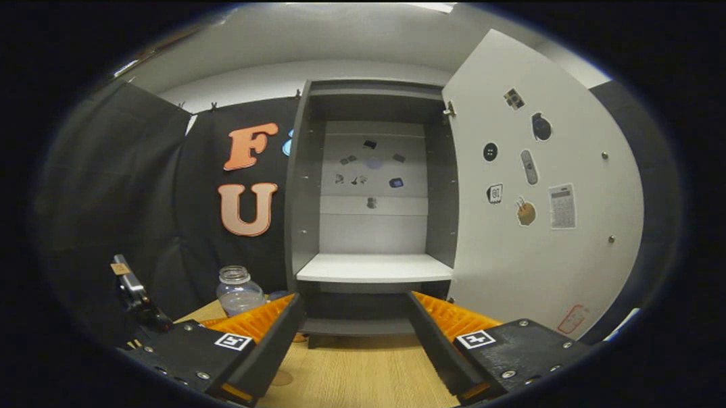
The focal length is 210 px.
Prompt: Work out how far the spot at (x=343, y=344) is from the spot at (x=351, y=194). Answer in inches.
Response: Roughly 22.8 inches

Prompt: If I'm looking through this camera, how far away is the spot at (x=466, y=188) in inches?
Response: Roughly 15.6 inches

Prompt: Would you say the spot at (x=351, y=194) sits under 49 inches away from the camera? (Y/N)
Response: Y

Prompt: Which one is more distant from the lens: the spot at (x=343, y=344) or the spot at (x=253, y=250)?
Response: The spot at (x=253, y=250)

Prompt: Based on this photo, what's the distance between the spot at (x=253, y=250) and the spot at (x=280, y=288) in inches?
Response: Roughly 10.1 inches

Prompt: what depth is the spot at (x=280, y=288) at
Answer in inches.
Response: Roughly 35.1 inches

